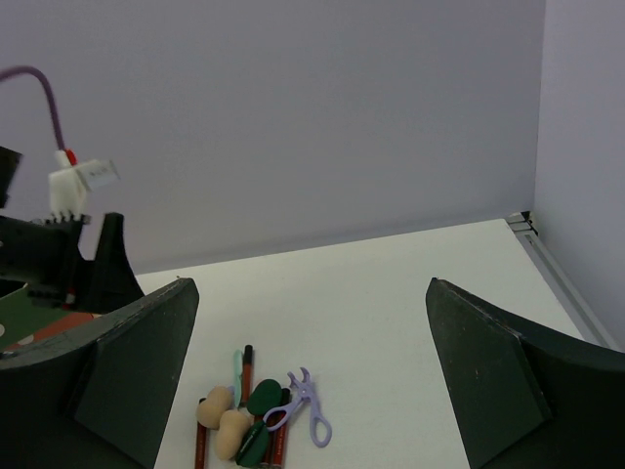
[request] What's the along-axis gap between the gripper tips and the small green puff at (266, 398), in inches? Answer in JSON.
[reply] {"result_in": 3.3}
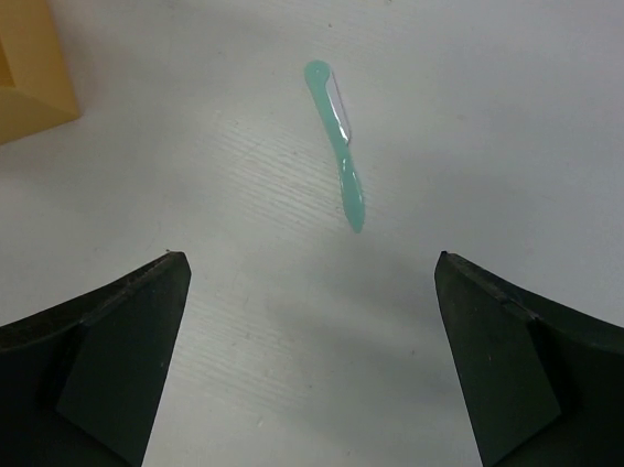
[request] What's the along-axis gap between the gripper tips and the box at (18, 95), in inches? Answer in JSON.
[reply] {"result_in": 3.9}
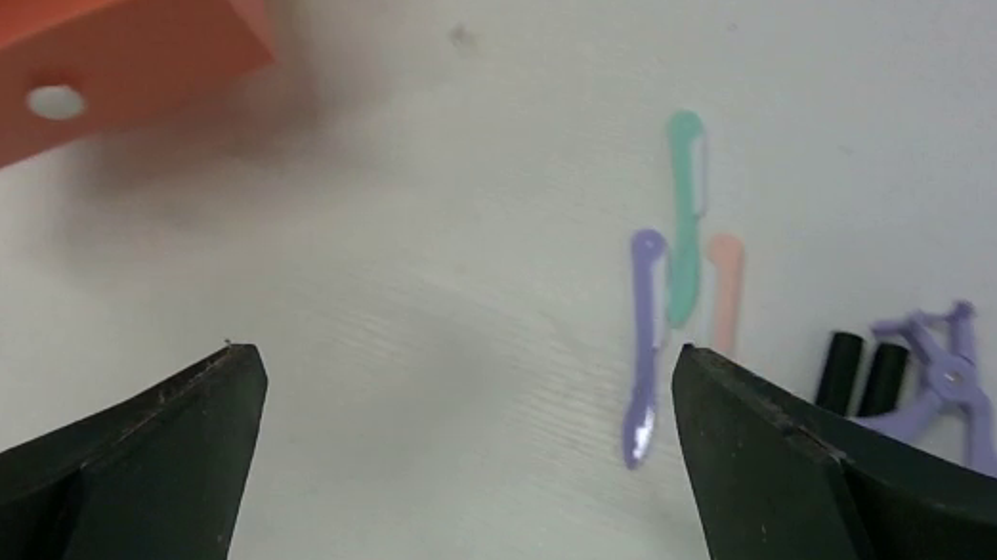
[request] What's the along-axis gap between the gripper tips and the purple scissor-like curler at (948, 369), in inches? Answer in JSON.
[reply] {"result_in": 2.8}
